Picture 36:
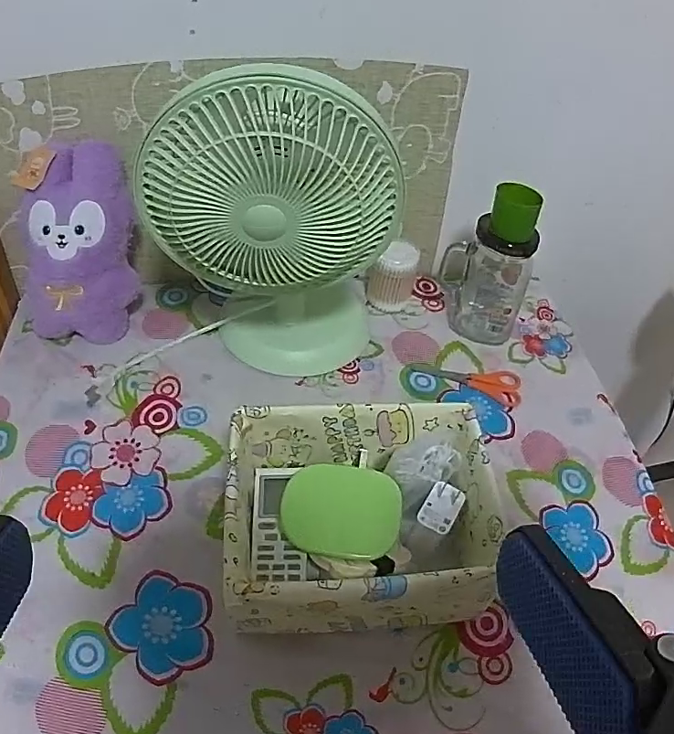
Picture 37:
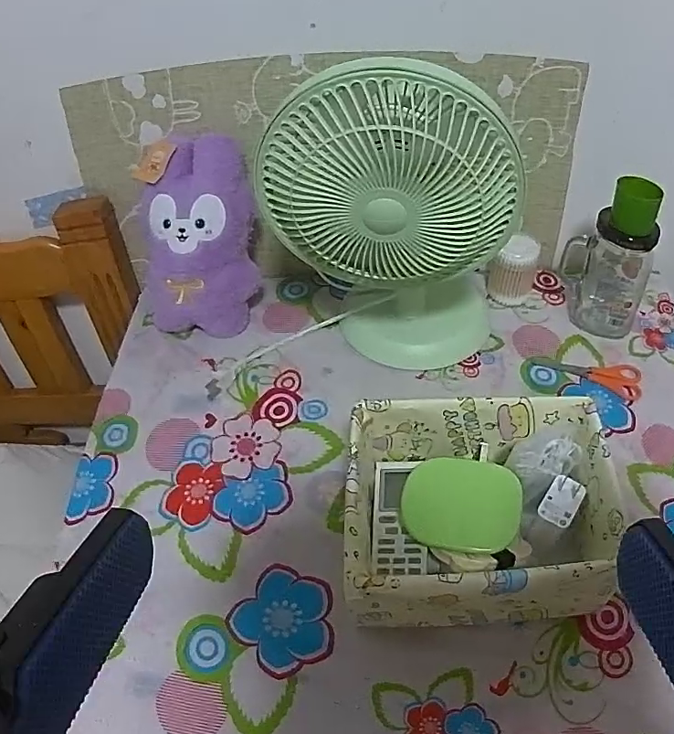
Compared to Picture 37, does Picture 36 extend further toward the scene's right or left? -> Right.
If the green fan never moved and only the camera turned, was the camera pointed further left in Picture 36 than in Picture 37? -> No.
